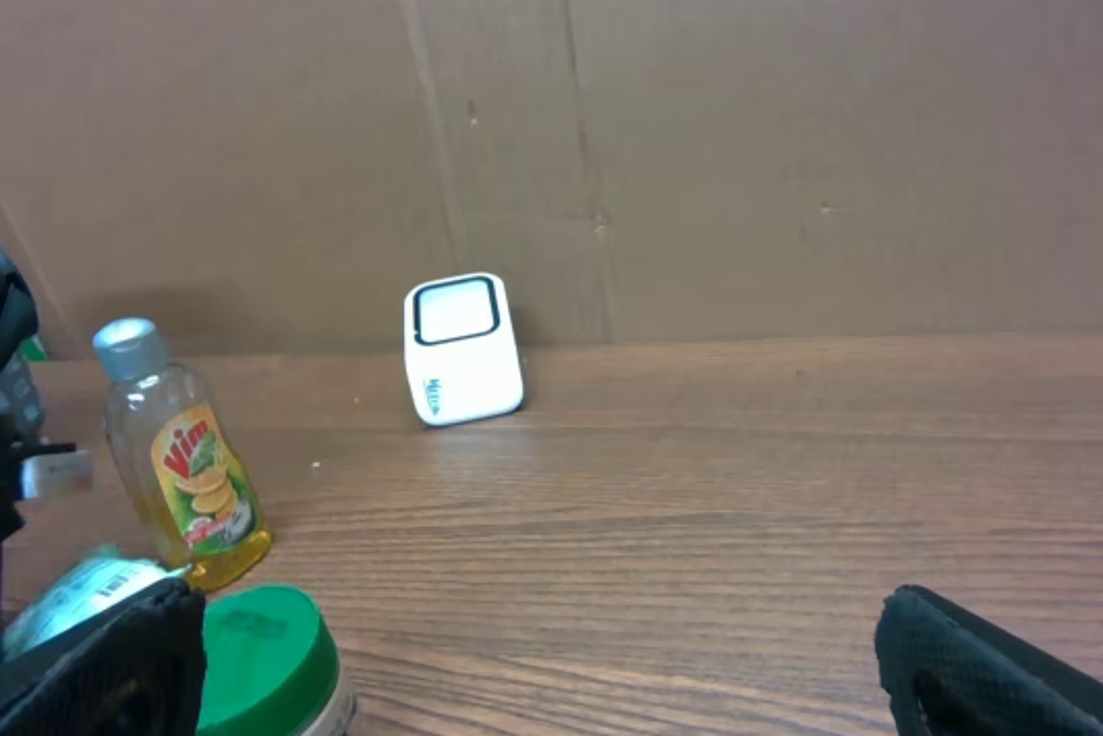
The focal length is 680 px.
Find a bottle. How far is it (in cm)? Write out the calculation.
Position in the image: (183, 473)
Endpoints: (120, 475), (220, 430)
Size in pixels = sqrt((220 - 120)^2 + (475 - 430)^2) = 110 px
Physical size: about 6.2 cm
Distance = focal length * physical size / size in pixels = 680 * 6.2 / 110 = 38.3 cm
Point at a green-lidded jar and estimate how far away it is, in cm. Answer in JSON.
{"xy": [280, 701], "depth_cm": 22.6}
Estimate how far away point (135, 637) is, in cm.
7.9
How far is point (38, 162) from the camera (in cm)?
78.9
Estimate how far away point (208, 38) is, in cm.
64.6
